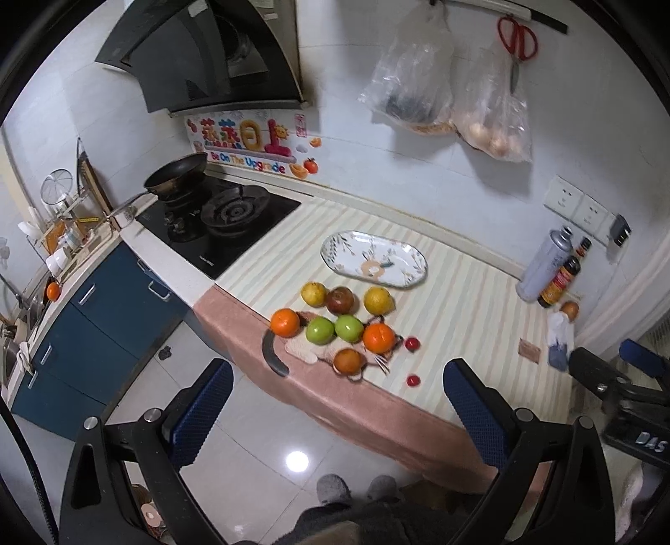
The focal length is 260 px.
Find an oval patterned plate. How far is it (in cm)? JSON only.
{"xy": [364, 256], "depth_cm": 69.0}
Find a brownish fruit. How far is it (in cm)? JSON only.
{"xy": [340, 299], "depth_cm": 55.1}
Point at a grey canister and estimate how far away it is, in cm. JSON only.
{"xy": [555, 250], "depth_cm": 44.8}
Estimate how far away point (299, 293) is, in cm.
62.6
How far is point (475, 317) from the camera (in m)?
0.570
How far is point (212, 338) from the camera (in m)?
0.667
